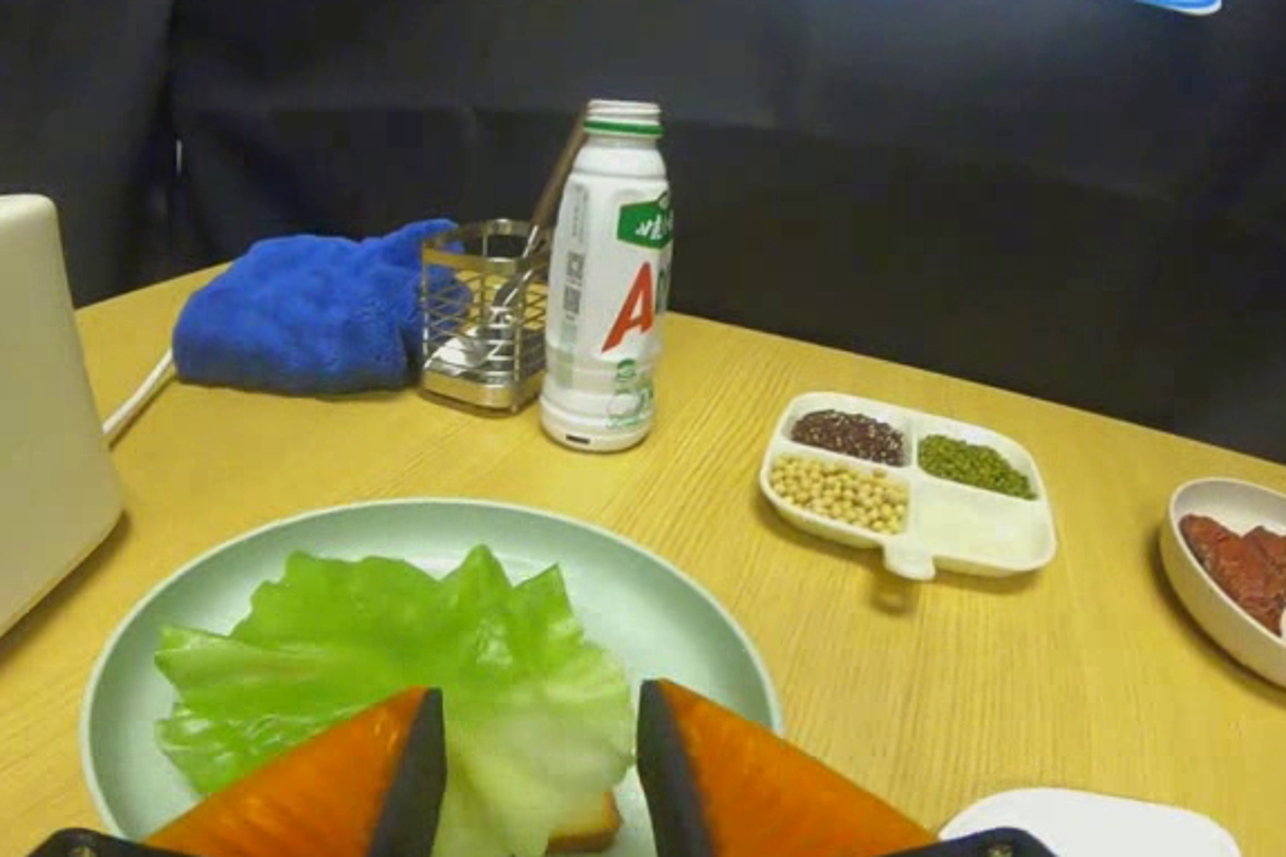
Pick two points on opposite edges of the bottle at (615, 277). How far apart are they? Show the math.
Actual size ≈ 6.1 cm
Edge pixels: (548, 273), (668, 281)
Size in pixels = √((668 - 548)² + (281 - 273)²) = 120 px
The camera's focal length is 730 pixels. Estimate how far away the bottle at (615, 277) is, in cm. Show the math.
Depth = focal length × actual size / size in pixels = 730 × 6.1 / 120 = 37.1 cm
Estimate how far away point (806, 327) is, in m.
0.584
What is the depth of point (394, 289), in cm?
44.8
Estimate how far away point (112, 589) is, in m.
0.262
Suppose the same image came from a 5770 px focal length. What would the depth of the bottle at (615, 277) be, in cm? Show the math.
Depth = focal length × actual size / size in pixels = 5770 × 6.1 / 120 = 293.3 cm
